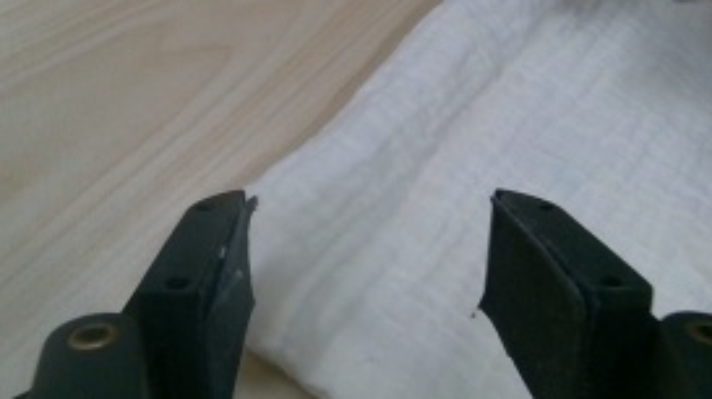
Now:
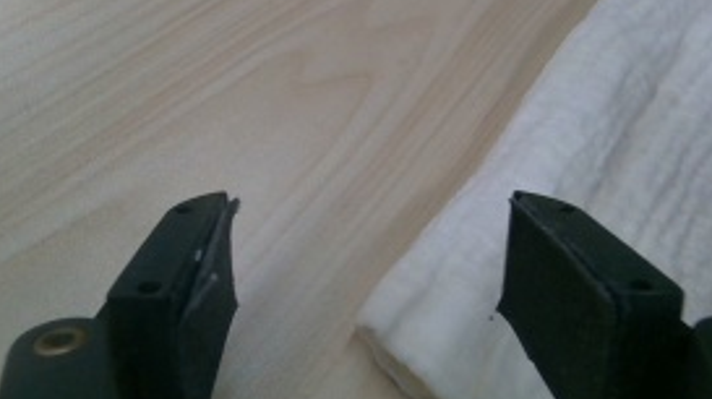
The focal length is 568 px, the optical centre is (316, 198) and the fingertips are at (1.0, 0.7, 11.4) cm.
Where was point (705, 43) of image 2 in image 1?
[558, 31]
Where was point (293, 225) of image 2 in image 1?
[131, 181]
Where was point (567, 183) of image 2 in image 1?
[394, 145]
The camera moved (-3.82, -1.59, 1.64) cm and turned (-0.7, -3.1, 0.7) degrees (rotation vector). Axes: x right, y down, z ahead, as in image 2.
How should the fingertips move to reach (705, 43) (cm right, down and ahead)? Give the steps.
In image 1: (558, 31)
Lens distortion: small
Corrected for the turn = (558, 31) rotated by (0.7, 3.1, -0.7) degrees = (594, 16)
Disparity in x = 594 - 705 = -111 px
Pixels from centre = 594 - 316 = 278 px
Depth = (focal length × move right - pixels from centre × move ahead) / disparity = (568 × (-3.82) - 278 × 1.64) / (-111) = (-2169.76 - 455.92) / (-111) = -2625.68 / (-111) = 23.7 cm
Right of the camera ≈ 16.4 cm
Down from the camera ≈ -6.6 cm
Offset = (right, down, depth) - fingertips = (16.4, -6.6, 23.7) - (1.0, 0.7, 11.4) = (15.4, -7.3, 12.3) cm
Is that point where the fingertips would close? no
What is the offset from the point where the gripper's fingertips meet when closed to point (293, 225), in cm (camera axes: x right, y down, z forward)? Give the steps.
In image 1: (131, 181)
Lens distortion: small
Corrected for the turn = (131, 181) rotated by (0.7, 3.1, -0.7) degrees = (164, 176)
Disparity in x = 164 - 293 = -129 px
Pixels from centre = 164 - 316 = -152 px
Depth = (focal length × move right - pixels from centre × move ahead) / disparity = (568 × (-3.82) - (-152) × 1.64) / (-129) = (-2169.76 - (-249.28)) / (-129) = -1920.48 / (-129) = 14.9 cm
Right of the camera = (x - centre x) × depth / focal length = (293 - 316) × 14.9 / 568 = -0.6 cm
Down from the camera = (y - centre y) × depth / focal length = (225 - 198) × 14.9 / 568 = 0.7 cm
Offset = (right, down, depth) - fingertips = (-0.6, 0.7, 14.9) - (1.0, 0.7, 11.4) = (-1.6, 0.0, 3.5) cm
Is that point where the fingertips would close? no
